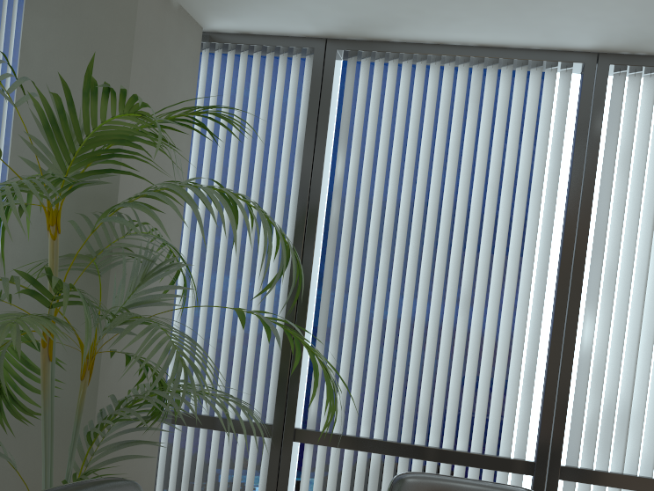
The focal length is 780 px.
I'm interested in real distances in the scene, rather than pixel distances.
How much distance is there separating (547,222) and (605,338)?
725 millimetres

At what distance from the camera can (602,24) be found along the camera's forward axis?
3933 mm

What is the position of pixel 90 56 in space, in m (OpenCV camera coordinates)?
(-1.15, -0.91, 3.99)

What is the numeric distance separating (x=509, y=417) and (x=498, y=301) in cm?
66

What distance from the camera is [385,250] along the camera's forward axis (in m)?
4.55

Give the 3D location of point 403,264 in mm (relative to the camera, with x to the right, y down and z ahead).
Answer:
(452, 112, 4558)

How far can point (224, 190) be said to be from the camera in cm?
273

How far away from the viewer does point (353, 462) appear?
449 centimetres

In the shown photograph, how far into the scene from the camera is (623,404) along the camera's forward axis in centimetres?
417

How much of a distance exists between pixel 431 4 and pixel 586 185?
1262mm

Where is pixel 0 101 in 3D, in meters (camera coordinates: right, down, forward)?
(-1.71, -0.74, 4.27)

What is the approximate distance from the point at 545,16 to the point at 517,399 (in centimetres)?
201

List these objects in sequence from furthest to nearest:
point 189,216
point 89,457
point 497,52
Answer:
1. point 189,216
2. point 497,52
3. point 89,457

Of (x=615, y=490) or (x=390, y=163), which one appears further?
(x=390, y=163)

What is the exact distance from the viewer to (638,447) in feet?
13.5

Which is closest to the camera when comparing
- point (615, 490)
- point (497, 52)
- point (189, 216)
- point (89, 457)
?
point (89, 457)

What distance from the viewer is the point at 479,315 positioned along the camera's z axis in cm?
438

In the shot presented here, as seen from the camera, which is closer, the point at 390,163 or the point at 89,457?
the point at 89,457

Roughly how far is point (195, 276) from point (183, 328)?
1.10ft

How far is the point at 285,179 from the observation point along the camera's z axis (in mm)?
4705

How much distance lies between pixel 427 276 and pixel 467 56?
1.24 m

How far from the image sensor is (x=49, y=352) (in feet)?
9.19
